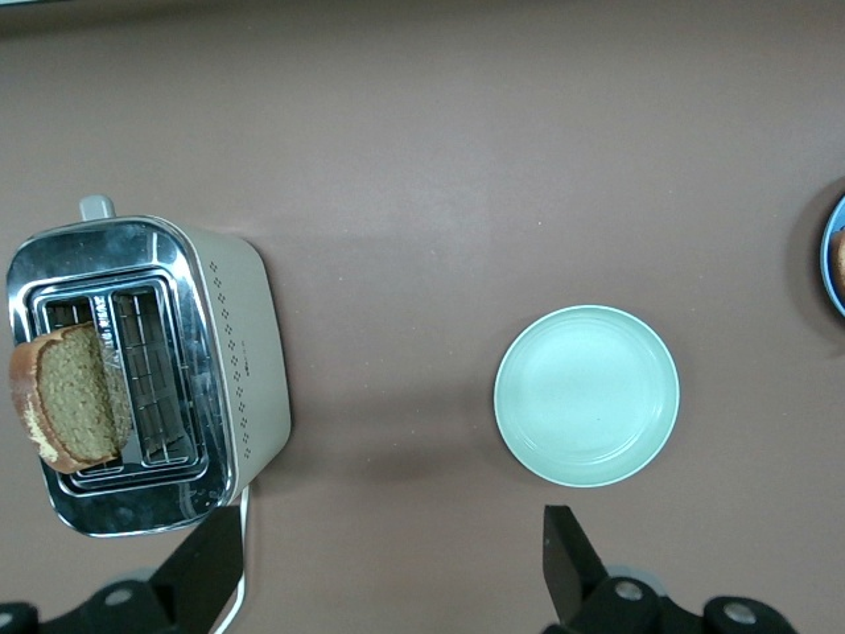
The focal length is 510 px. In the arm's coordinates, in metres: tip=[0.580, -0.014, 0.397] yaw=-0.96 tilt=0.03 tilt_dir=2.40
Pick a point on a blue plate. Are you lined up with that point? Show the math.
Blue plate: at (588, 390)
Where the gripper would land: (428, 343)
Error right in the picture ≈ 0.174 m
Error up in the picture ≈ -0.055 m
Picture right, in the arm's axes = (cos(yaw), sin(yaw)) = (cos(-0.96), sin(-0.96)) = (0.574, -0.819)
Picture up, in the arm's axes = (-sin(yaw), cos(yaw)) = (0.819, 0.574)
Move = error right · picture right + error up · picture up = 0.174 · (0.574, -0.819) + (-0.055) · (0.819, 0.574) = (0.055, -0.174) m
Goal = tip + move = (0.580, -0.014) + (0.055, -0.174) = (0.635, -0.188) m
Distance to move = √(0.055² + (-0.174)²) = 0.182 m
Lined up (within 0.02 m)? 0.182 ≥ 0.02, so no
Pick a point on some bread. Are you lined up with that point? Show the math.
Bread: at (62, 399)
Where the gripper would land: (428, 343)
Error right in the picture ≈ -0.254 m
Error up in the picture ≈ -0.005 m
Picture right, in the arm's axes = (cos(yaw), sin(yaw)) = (cos(-0.96), sin(-0.96)) = (0.574, -0.819)
Picture up, in the arm's axes = (-sin(yaw), cos(yaw)) = (0.819, 0.574)
Move = error right · picture right + error up · picture up = -0.254 · (0.574, -0.819) + (-0.005) · (0.819, 0.574) = (-0.150, 0.205) m
Goal = tip + move = (0.580, -0.014) + (-0.150, 0.205) = (0.430, 0.191) m
Distance to move = √((-0.150)² + 0.205²) = 0.254 m
Lined up (within 0.02 m)? 0.254 ≥ 0.02, so no
